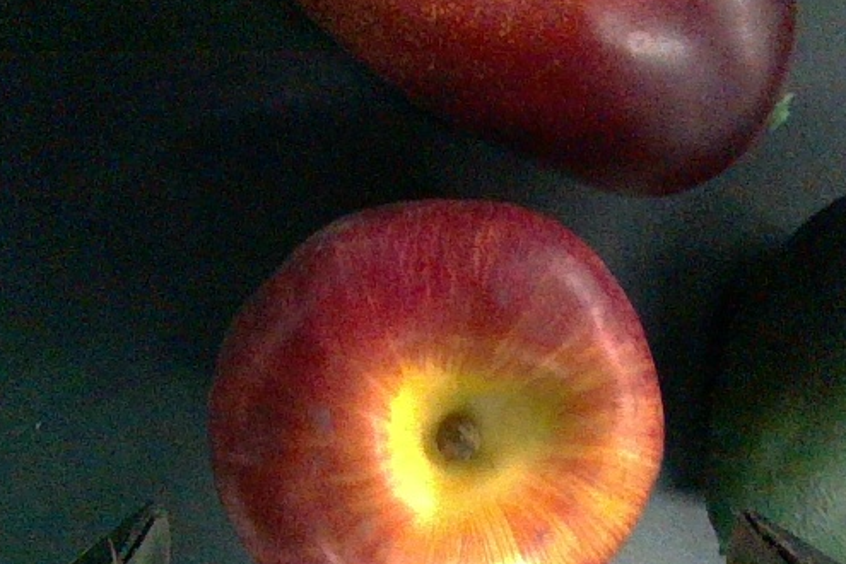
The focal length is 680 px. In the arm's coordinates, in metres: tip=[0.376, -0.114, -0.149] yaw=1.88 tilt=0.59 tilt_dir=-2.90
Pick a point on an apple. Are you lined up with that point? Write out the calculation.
Apple: at (436, 419)
Spot straight below the gripper: (443, 530)
Offset right in the picture: about -0.001 m
Offset up in the picture: about 0.016 m
Picture right, in the arm's axes = (cos(yaw), sin(yaw)) = (cos(1.88), sin(1.88)) = (-0.304, 0.953)
Picture up, in the arm's axes = (-sin(yaw), cos(yaw)) = (-0.953, -0.304)
Move = offset right * picture right + offset up * picture up = -0.001 * (-0.304, 0.953) + 0.016 * (-0.953, -0.304) = (-0.015, -0.006) m
Target = tip + move = (0.376, -0.114) + (-0.015, -0.006) = (0.361, -0.120) m
Distance to move = sqrt((-0.015)^2 + (-0.006)^2) = 0.016 m
Lined up (within 0.02 m)? 0.016 < 0.02, so yes
